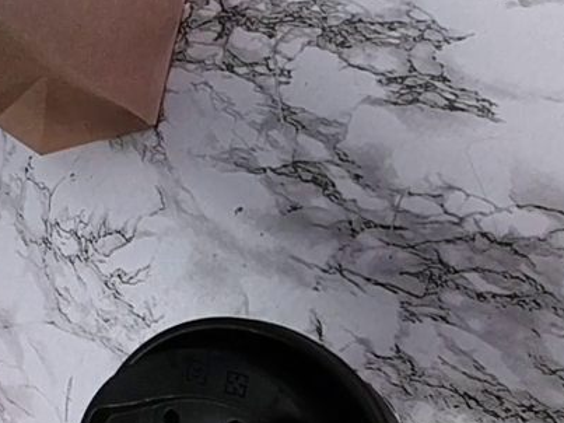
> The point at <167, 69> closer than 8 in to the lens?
no
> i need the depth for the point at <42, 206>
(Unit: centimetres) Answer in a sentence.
The range from the camera to the point at <42, 206> is 32.9 cm.
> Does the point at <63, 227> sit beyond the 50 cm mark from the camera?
no
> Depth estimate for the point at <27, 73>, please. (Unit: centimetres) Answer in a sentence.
Looking through the camera, the point at <27, 73> is about 24.6 cm away.
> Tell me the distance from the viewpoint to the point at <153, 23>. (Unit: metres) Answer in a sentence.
The estimated depth of the point at <153, 23> from the camera is 0.307 m.
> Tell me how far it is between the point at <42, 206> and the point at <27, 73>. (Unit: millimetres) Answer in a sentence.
From the point at <42, 206> to the point at <27, 73> it is 116 mm.
